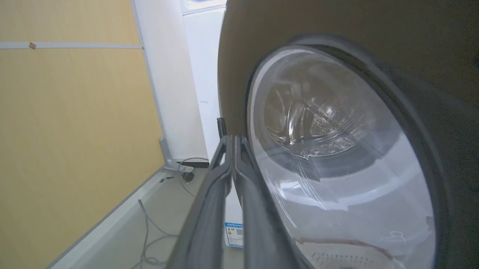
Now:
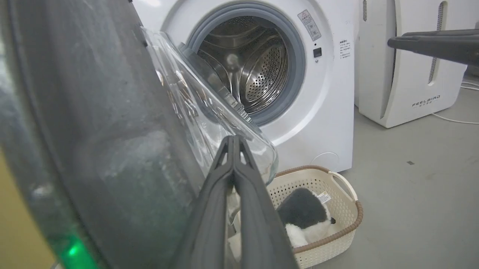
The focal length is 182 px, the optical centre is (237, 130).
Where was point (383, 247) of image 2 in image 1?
out of view
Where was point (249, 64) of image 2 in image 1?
[321, 97]
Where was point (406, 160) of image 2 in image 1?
out of view
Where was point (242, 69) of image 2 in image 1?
[312, 101]
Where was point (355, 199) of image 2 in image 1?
out of view
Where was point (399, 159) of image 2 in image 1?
out of view
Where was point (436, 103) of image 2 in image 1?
out of view
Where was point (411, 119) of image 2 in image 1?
out of view
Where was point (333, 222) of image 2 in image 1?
out of view
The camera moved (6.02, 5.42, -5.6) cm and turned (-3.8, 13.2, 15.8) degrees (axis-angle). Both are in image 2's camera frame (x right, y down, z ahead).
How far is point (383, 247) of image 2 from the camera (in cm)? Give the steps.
Same point in image 1: out of view, so can't triangulate
Depth by eye ≈ 46.1 cm
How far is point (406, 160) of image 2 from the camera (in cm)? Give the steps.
Same point in image 1: out of view, so can't triangulate
Depth by eye ≈ 66.9 cm
